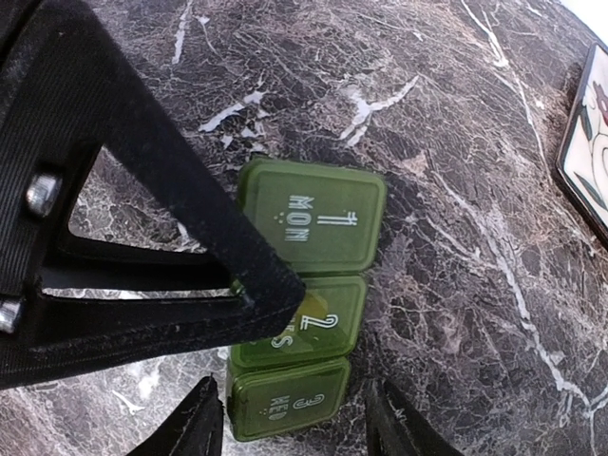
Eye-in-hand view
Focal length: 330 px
* **depth of pixel (304, 435):** 122 millimeters
* **range pixel (104, 161) to pixel (239, 253):** 131 millimeters
* **pixel (318, 406)-to-pixel (104, 161) depth gap:** 51 millimeters
